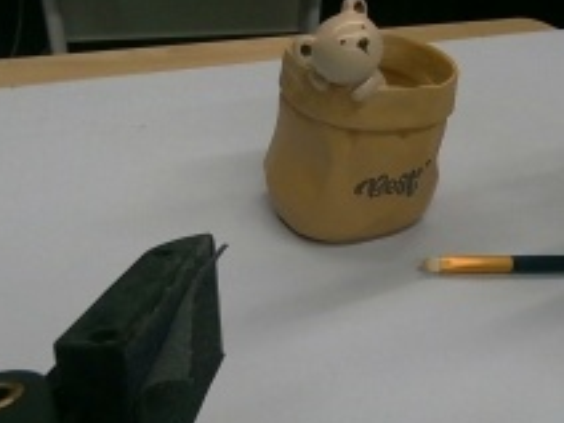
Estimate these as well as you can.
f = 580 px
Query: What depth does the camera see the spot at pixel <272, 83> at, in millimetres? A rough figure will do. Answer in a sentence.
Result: From where the picture was taken, the spot at pixel <272, 83> is about 422 millimetres away.
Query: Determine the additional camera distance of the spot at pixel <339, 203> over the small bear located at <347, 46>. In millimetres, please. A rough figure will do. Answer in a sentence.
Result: In this image, the spot at pixel <339, 203> is behind the small bear located at <347, 46> by roughly 41 millimetres.
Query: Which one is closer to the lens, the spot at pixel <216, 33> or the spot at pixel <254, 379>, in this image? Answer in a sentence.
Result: Between the spot at pixel <216, 33> and the spot at pixel <254, 379>, the one that comes first in depth is the spot at pixel <254, 379>.
